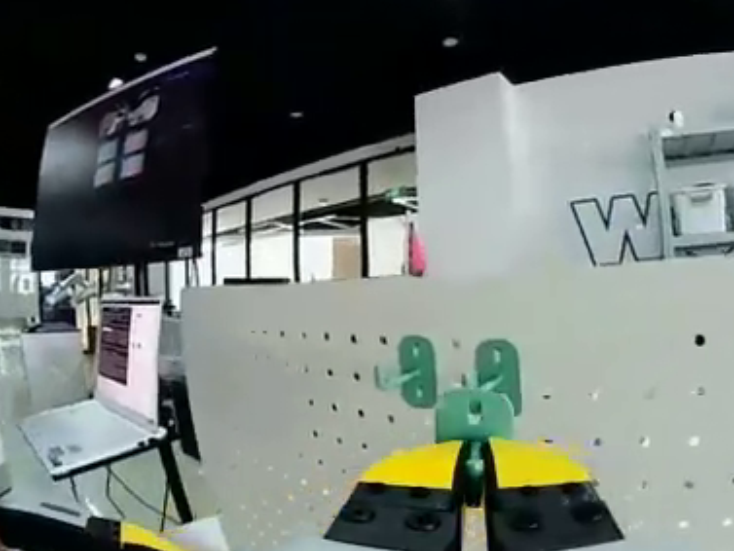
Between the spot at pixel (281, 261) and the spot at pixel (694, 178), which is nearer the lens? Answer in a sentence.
The spot at pixel (694, 178) and the spot at pixel (281, 261) differ in depth, and the closer of them is the spot at pixel (694, 178).
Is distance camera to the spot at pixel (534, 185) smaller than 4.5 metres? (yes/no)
Yes.
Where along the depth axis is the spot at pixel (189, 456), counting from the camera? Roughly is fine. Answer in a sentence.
The depth at the spot at pixel (189, 456) is 2.5 metres.
